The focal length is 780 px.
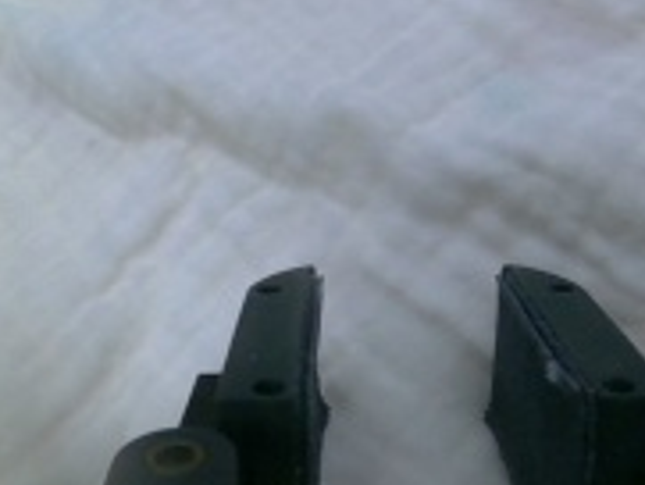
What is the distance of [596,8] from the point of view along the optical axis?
0.446 feet

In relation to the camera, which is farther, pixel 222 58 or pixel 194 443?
pixel 222 58

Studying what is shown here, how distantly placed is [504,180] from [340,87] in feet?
0.117

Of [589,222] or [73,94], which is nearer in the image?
[589,222]

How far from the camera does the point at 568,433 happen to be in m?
0.072

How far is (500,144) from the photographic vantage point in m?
0.112

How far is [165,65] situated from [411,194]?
0.061 m

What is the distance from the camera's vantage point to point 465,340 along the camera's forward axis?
98 millimetres

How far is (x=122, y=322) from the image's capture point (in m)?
0.106

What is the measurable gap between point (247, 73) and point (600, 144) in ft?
0.220

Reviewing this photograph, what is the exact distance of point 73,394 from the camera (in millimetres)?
102

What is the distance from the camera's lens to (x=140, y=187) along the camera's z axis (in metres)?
0.132

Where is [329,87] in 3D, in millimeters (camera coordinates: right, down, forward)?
(1, -26, 133)

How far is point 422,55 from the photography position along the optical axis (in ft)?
0.453

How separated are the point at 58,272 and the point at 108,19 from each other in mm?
65

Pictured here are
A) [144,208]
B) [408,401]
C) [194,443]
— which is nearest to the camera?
[194,443]

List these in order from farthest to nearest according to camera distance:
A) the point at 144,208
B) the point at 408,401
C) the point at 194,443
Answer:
the point at 144,208, the point at 408,401, the point at 194,443

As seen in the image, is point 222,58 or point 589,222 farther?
point 222,58

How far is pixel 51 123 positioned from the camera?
0.150m

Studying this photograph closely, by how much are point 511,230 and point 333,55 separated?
57 millimetres

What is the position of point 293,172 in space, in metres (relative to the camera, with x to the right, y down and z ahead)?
(-0.004, -0.011, 0.121)

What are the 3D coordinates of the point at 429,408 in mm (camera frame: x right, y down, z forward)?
(13, 20, 94)
